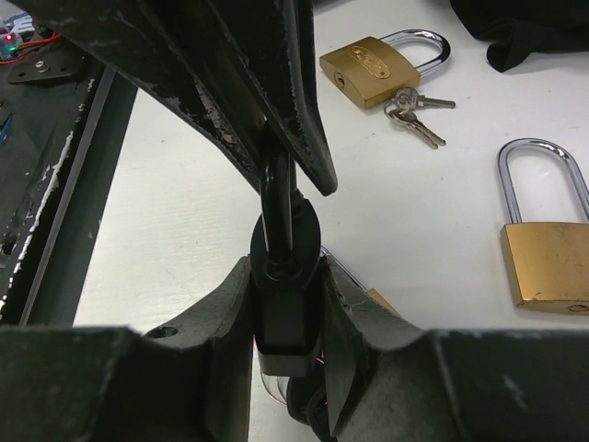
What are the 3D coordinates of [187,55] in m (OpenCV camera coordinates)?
(-0.021, -0.032, 0.069)

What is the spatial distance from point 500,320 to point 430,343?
17.0 cm

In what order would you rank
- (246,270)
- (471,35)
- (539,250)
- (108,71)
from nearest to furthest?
1. (246,270)
2. (539,250)
3. (471,35)
4. (108,71)

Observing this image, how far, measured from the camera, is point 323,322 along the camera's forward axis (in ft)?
0.39

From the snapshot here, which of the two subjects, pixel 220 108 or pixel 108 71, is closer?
pixel 220 108

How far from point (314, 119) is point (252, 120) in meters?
0.02

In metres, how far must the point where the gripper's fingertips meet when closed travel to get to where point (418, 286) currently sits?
0.08

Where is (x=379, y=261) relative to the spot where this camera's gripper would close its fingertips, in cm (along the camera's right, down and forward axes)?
(5.0, 0.5, 5.2)

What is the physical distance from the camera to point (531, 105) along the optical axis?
10.08 inches

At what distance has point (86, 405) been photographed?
30mm

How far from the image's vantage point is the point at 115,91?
329 millimetres

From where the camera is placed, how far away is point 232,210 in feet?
0.76

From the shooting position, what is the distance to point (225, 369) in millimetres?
64

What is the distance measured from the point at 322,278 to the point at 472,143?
7.08 inches

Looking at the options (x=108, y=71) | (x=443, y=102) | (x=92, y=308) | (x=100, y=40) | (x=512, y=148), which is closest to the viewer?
(x=100, y=40)

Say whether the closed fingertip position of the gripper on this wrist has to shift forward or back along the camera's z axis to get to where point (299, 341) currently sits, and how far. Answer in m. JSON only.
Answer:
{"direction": "back", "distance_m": 0.021}

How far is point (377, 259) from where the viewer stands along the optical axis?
0.666ft

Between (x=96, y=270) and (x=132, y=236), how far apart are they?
29mm

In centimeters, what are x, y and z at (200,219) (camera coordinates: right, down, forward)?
(-6.1, -0.2, 23.1)

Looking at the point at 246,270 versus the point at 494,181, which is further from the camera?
the point at 494,181

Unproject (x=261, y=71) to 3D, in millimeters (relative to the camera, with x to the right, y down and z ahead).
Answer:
(-6, -30, 71)

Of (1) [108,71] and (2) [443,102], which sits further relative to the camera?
(1) [108,71]

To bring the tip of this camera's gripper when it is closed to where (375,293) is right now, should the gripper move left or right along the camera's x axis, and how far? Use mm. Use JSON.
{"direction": "right", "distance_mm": 45}

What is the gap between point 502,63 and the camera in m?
0.28

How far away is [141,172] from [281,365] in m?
0.19

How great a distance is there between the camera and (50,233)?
0.817ft

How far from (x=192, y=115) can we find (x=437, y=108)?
0.23 metres
